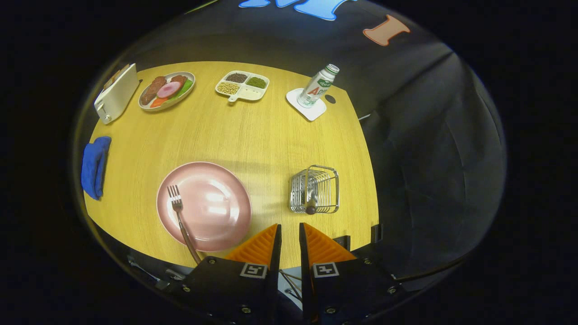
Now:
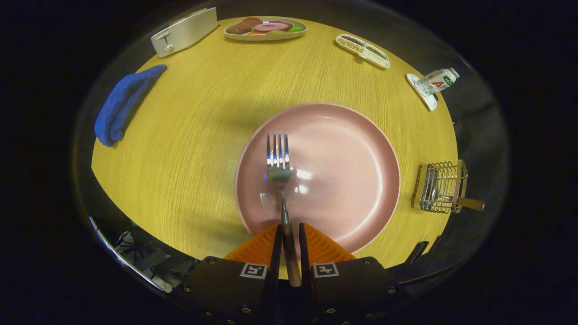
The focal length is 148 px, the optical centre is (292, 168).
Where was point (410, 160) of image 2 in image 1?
[276, 176]
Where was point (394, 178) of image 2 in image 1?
[246, 197]
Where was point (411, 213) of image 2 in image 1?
[294, 216]
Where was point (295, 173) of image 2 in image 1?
[184, 204]
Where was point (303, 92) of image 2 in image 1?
[183, 153]
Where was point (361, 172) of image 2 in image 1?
[221, 197]
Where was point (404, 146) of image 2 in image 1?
[268, 167]
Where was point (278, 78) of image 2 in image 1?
[170, 146]
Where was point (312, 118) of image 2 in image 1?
[184, 172]
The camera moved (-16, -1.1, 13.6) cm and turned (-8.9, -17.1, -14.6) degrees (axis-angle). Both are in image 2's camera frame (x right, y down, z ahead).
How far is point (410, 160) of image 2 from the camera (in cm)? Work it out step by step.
Same point in image 1: (276, 176)
Lens distortion: too large to triangulate
Depth by eye ≈ 22.5 cm
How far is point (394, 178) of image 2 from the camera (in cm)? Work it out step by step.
Same point in image 1: (246, 197)
Lens distortion: too large to triangulate
Depth by eye ≈ 17.6 cm
